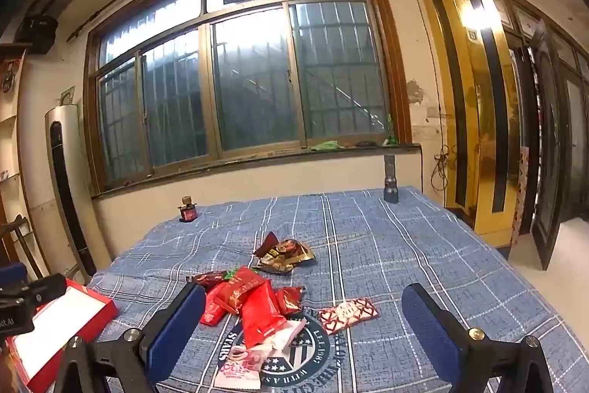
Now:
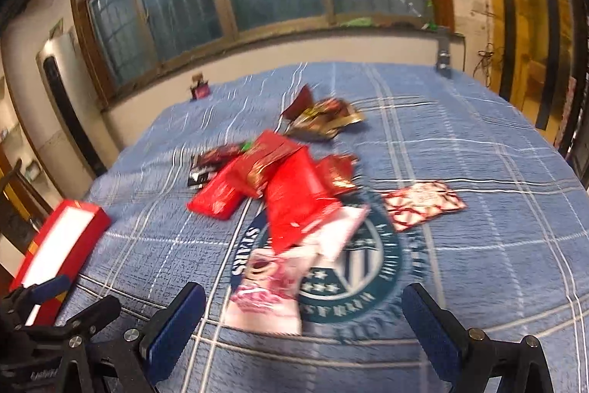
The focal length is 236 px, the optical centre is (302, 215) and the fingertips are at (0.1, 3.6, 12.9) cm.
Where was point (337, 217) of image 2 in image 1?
[285, 327]
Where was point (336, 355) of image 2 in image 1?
out of view
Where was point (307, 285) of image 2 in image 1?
[266, 366]
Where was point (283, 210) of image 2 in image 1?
[252, 322]
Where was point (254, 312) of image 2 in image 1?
[233, 377]
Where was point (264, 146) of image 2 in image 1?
[240, 279]
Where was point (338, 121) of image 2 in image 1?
[294, 258]
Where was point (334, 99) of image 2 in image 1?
[292, 241]
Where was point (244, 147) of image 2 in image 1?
[226, 276]
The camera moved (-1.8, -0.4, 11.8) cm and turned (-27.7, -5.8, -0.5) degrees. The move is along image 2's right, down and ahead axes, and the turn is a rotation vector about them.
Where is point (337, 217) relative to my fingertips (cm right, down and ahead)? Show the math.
Match in image 1: (285, 327)
Lens distortion: small
With the camera's turn undone = (285, 327) rotated by (27.7, 5.8, 0.5) degrees = (309, 205)
Disparity in x = 309 − 337 = -28 px
Pixels from centre = 309 − 302 = 7 px
Depth = (focal length × move right − pixels from centre × move ahead) / disparity = (236 × (-1.8) − 7 × 11.8) / (-28) = (-424.8 − 82.6) / (-28) = -507.4 / (-28) = 18.1 cm
Right of the camera = (x − centre x) × depth / focal length = (337 − 302) × 18.1 / 236 = 2.7 cm
Down from the camera = (y − centre y) × depth / focal length = (217 − 215) × 18.1 / 236 = 0.2 cm
Offset = (right, down, depth) − fingertips = (2.7, 0.2, 18.1) − (0.1, 3.6, 12.9) = (2.6, -3.4, 5.2) cm
If I closed now, would that point be between the fingertips? no
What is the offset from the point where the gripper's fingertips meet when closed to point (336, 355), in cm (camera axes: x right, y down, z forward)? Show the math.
Match in image 1: out of view, so can't triangulate
Depth by eye ≈ 12.5 cm
Right of the camera ≈ 2.1 cm
Down from the camera ≈ 8.6 cm
Offset = (right, down, depth) − fingertips = (2.1, 8.6, 12.5) − (0.1, 3.6, 12.9) = (2.0, 5.0, -0.4) cm
If I closed now, would that point be between the fingertips? no
